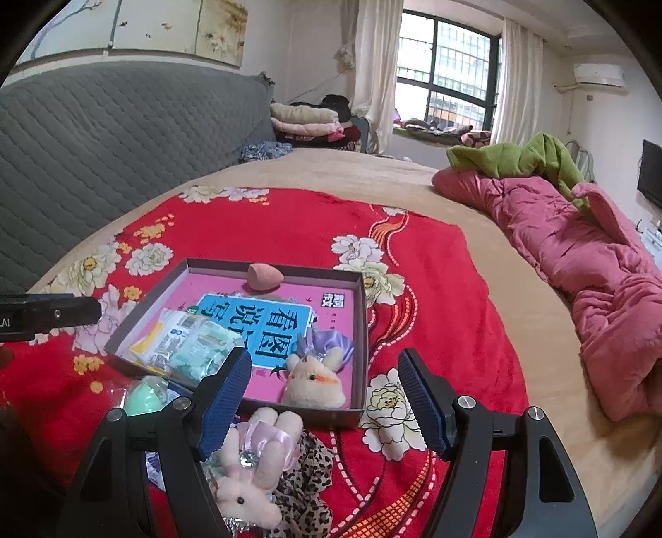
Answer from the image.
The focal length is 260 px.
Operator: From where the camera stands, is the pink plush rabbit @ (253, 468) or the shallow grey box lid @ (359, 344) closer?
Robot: The pink plush rabbit.
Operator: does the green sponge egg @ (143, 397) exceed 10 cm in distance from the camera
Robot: Yes.
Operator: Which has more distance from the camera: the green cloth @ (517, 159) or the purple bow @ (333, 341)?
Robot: The green cloth.
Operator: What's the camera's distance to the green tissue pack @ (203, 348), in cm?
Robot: Around 23.5 cm.
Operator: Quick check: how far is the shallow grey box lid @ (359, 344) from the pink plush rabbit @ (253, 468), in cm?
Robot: Around 18.1 cm.
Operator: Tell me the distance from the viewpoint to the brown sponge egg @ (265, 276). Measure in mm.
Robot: Around 356 mm.
